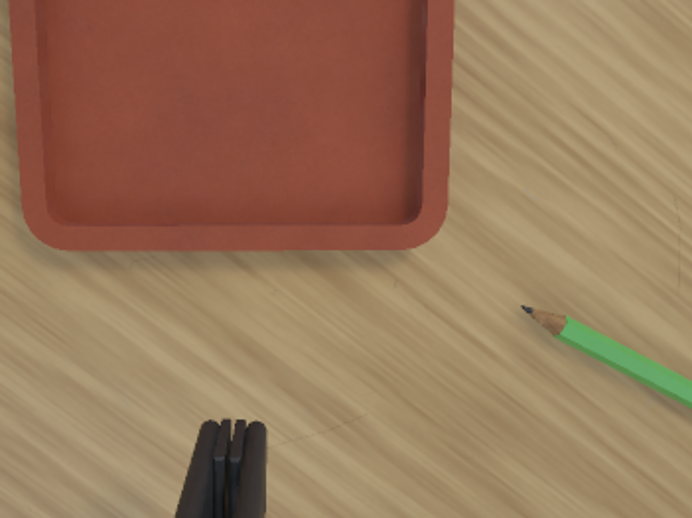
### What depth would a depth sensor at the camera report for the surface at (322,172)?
19.5 centimetres

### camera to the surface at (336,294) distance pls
20.4 centimetres

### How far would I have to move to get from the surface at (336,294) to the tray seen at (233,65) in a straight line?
7.3 centimetres

